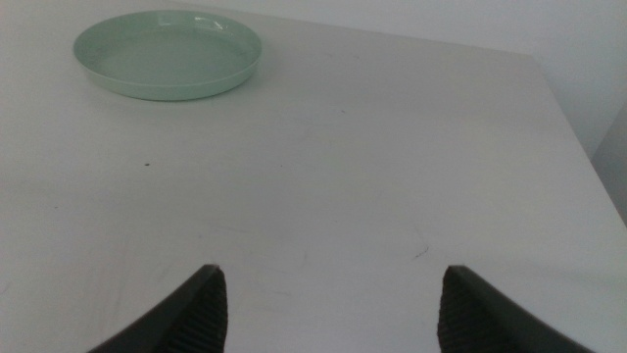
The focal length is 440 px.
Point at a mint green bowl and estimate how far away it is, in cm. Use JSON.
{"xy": [168, 54], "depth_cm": 48.0}
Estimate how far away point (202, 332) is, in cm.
9.4
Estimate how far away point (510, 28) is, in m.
0.58
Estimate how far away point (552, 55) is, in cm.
59.2
